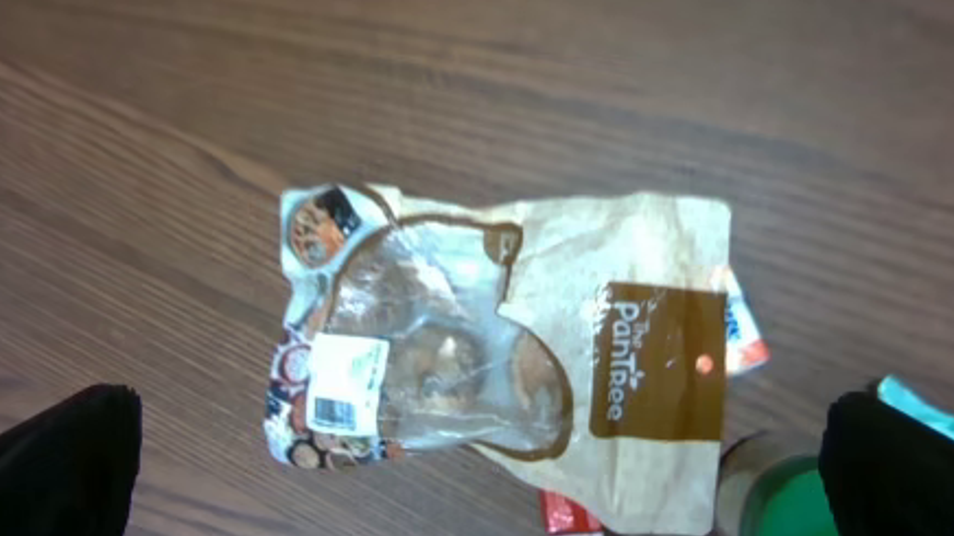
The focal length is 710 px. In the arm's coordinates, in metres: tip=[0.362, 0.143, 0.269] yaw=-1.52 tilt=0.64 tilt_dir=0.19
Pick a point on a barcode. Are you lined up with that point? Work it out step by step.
Barcode: at (333, 412)
Spot straight below the gripper: (541, 347)
Gap right in the image ≈ -0.102 m
Gap up in the image ≈ -0.033 m
Image right, in the arm's axes = (cos(yaw), sin(yaw)) = (cos(-1.52), sin(-1.52)) = (0.051, -0.999)
Image up, in the arm's axes = (-sin(yaw), cos(yaw)) = (0.999, 0.051)
Move = gap right × image right + gap up × image up = -0.102 × (0.051, -0.999) + (-0.033) × (0.999, 0.051) = (-0.038, 0.100) m
New position = tip + move = (0.362, 0.143) + (-0.038, 0.100) = (0.324, 0.243) m
Length of the move = √((-0.038)² + 0.100²) = 0.107 m
Lined up (within 0.02 m)? 0.107 ≥ 0.02, so no
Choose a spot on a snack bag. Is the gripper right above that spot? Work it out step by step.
Snack bag: at (504, 329)
Spot straight below the gripper: (541, 347)
Gap right in the image ≈ -0.019 m
Gap up in the image ≈ 0.008 m
Image right, in the arm's axes = (cos(yaw), sin(yaw)) = (cos(-1.52), sin(-1.52)) = (0.051, -0.999)
Image up, in the arm's axes = (-sin(yaw), cos(yaw)) = (0.999, 0.051)
Move = gap right × image right + gap up × image up = -0.019 × (0.051, -0.999) + 0.008 × (0.999, 0.051) = (0.007, 0.019) m
New position = tip + move = (0.362, 0.143) + (0.007, 0.019) = (0.369, 0.162) m
Length of the move = √(0.007² + 0.019²) = 0.02025 m
Lined up (within 0.02 m)? 0.02025 ≥ 0.02, so no
